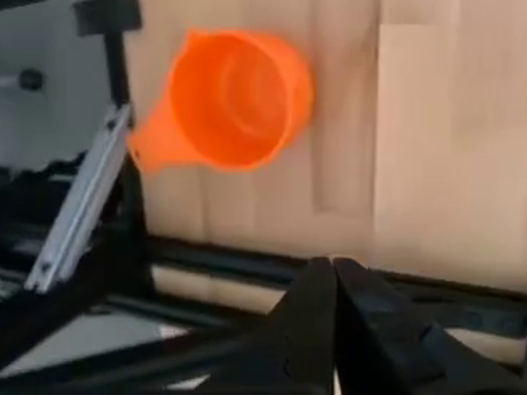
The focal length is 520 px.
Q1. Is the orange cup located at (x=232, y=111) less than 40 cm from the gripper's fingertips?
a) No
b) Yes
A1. b

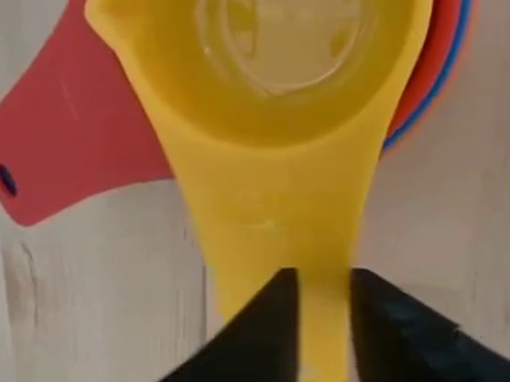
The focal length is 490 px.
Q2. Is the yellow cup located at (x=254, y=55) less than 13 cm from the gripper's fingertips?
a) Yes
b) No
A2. a

